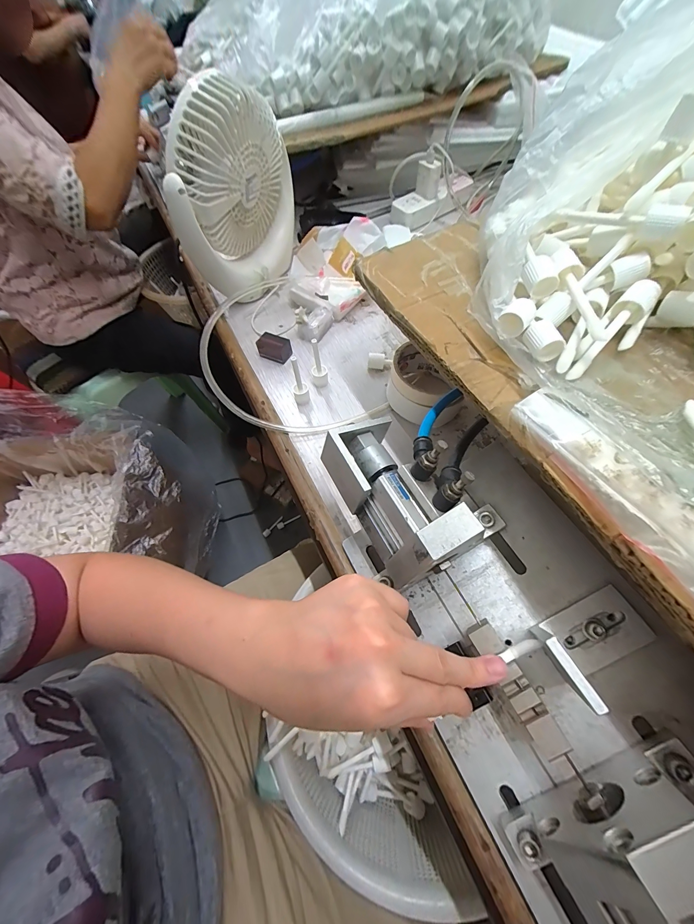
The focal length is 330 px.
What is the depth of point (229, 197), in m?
0.394
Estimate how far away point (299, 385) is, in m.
0.367
